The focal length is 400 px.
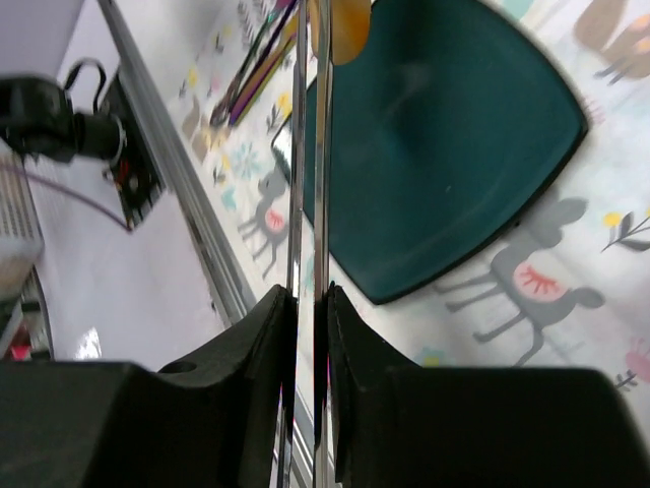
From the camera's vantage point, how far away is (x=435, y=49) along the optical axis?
0.253 metres

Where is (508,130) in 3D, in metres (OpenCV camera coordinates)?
(0.105, -0.068, 0.226)

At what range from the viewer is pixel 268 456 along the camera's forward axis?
0.089 m

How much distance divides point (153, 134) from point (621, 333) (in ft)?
1.714

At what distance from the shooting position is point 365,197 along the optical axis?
29.0 centimetres

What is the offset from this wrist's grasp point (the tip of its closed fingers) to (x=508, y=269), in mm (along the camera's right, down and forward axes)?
(118, -4, 92)

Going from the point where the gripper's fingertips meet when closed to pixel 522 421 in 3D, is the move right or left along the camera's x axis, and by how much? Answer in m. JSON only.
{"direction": "right", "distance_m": 0.022}

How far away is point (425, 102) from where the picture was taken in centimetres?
26.1

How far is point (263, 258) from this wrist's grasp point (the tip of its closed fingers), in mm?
237

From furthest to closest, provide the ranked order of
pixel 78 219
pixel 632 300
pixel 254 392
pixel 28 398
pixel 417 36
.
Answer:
pixel 78 219 > pixel 417 36 > pixel 632 300 > pixel 254 392 > pixel 28 398

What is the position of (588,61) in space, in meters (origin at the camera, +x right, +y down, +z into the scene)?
(0.145, -0.104, 0.217)

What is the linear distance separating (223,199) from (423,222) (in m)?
0.235

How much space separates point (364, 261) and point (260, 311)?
0.181 metres

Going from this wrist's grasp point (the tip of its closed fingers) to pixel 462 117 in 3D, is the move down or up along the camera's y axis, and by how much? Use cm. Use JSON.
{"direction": "up", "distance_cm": 9.8}

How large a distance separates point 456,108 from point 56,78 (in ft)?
2.644

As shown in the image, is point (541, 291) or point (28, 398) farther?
point (541, 291)

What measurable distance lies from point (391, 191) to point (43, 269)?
0.800 metres

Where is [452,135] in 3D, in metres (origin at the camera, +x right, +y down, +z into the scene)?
(0.080, -0.072, 0.250)

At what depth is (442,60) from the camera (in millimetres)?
251

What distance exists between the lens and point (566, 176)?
22.2cm

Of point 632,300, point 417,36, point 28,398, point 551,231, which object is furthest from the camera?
point 417,36

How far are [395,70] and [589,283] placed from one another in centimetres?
18.0

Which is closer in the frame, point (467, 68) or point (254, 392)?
point (254, 392)

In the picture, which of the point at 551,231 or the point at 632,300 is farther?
the point at 551,231

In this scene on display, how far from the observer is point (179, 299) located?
468 millimetres

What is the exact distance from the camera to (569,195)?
222mm

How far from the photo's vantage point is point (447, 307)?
266mm
